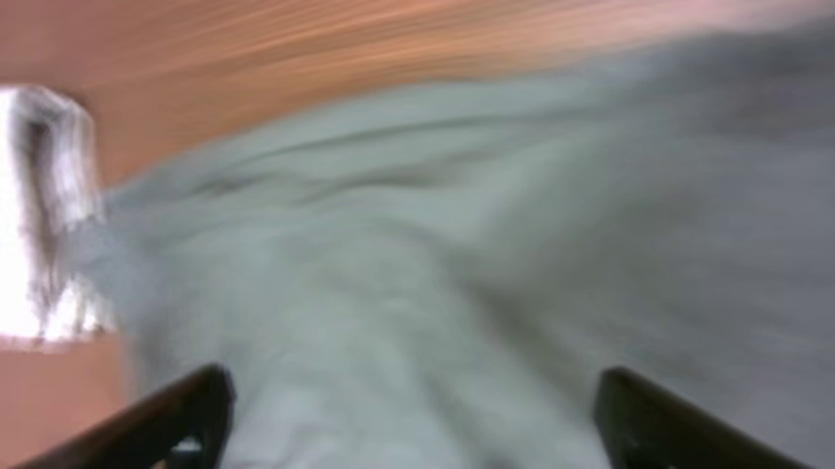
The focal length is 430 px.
### How long is a straight line from the fingertips to the grey cloth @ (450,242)?
1. 7.4 centimetres
2. 13.8 centimetres
3. 25.7 centimetres
4. 48.1 centimetres
2

